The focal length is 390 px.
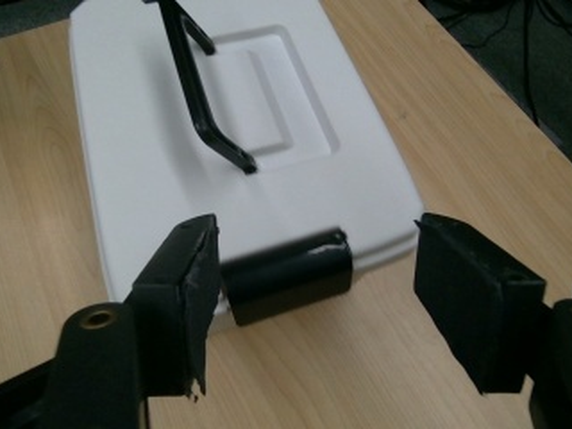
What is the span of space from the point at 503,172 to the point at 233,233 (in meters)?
0.320

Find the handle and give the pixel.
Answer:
(199, 88)

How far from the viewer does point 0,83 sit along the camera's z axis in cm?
41.8

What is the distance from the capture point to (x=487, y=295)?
0.232ft

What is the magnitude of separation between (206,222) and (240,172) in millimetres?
128

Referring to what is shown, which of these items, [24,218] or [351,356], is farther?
[24,218]

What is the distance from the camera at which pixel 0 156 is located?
381 mm

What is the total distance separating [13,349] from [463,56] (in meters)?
0.545

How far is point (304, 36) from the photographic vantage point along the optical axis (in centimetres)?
26.2

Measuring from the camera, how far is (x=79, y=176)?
1.234 feet

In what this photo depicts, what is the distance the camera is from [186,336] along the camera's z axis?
0.070 metres

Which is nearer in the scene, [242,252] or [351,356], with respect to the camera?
[242,252]

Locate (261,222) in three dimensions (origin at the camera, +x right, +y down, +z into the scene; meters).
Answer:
(-0.013, 0.004, 0.207)

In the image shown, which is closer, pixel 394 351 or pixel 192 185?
pixel 192 185

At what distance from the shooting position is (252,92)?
0.247 metres

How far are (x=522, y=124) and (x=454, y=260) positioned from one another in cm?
42.3

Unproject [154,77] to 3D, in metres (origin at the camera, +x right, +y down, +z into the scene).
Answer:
(-0.084, -0.087, 0.246)

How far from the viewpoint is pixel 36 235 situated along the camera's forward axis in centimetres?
35.0
